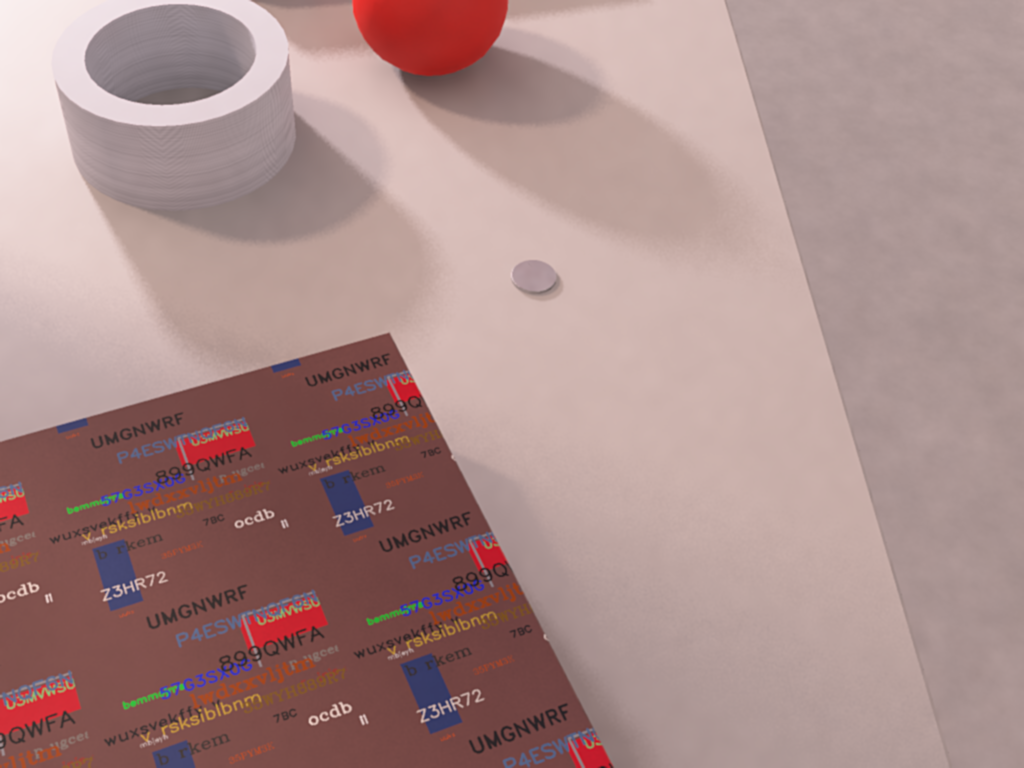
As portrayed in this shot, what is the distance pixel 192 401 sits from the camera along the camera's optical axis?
1.624 feet

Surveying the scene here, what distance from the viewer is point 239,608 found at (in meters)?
0.44

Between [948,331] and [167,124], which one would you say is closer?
[167,124]

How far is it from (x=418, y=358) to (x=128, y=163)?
0.16m

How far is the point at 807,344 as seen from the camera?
60.1cm

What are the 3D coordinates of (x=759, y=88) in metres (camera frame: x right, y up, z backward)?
(0.364, 0.434, -2.081)

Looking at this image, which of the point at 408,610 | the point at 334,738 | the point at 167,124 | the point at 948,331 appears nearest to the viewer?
the point at 334,738

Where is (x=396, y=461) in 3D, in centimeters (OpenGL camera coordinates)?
(-3.9, -2.6, -48.2)

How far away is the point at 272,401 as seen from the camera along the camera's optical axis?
19.55 inches

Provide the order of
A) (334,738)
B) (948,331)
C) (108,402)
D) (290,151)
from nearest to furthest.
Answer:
(334,738) < (108,402) < (290,151) < (948,331)

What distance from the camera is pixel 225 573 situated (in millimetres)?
449

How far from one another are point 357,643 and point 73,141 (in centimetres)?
31.4

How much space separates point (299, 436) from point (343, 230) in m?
0.17

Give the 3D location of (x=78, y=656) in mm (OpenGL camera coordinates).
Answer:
(-131, -82, -427)

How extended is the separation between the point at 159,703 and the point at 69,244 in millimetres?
270

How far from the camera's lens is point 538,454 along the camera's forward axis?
0.56 meters

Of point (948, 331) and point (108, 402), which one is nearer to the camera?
point (108, 402)

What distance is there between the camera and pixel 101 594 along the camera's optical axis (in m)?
0.44

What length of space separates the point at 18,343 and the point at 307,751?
10.02 inches

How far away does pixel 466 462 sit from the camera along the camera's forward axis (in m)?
0.55

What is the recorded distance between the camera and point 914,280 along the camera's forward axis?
182.7 cm

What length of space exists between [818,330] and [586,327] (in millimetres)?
100
